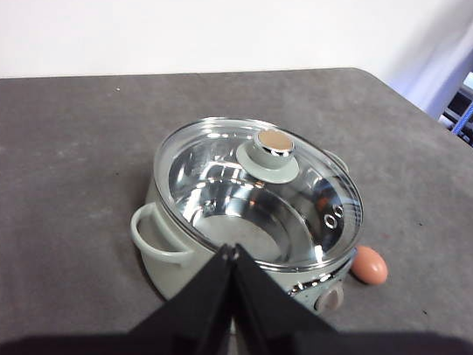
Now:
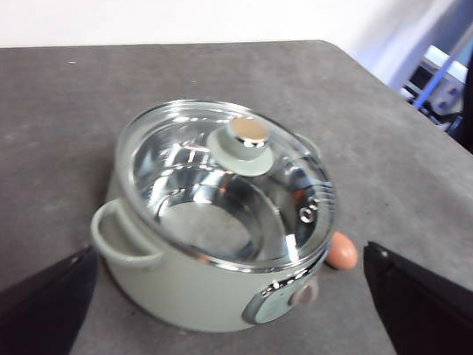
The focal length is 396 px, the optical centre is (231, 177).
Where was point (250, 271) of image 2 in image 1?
[276, 270]
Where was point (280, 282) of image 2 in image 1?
[304, 284]
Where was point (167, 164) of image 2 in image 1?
[201, 178]
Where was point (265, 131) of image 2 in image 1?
[290, 143]
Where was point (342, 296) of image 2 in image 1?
[372, 311]
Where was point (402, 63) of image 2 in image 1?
[439, 90]
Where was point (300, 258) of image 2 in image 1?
[324, 260]
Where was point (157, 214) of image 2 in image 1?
[191, 221]
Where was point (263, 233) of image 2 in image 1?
[291, 241]
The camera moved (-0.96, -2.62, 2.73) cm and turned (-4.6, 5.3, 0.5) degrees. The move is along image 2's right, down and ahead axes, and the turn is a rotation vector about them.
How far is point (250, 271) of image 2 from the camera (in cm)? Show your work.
In image 1: (276, 270)
Lens distortion: small
Without the rotation = (276, 270) rotated by (4.6, -5.3, -0.5) degrees = (239, 236)
Parallax in y = 236 - 271 = -35 px
Pixels from centre = 236 - 177 = 59 px
Depth = (focal length × move down - pixels from centre × move ahead) / parallax = (396 × (-2.62) - 59 × 2.73) / (-35) = (-1037.52 - 161.07) / (-35) = -1198.59 / (-35) = 34.2 cm
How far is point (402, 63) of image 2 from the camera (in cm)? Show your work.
In image 1: (439, 90)
Lens distortion: small
Without the rotation = (439, 90) rotated by (4.6, -5.3, -0.5) degrees = (397, 59)
Parallax in x = 397 - 402 = -5 px, too small to triangulate
Estimated depth ≈ 161.9 cm
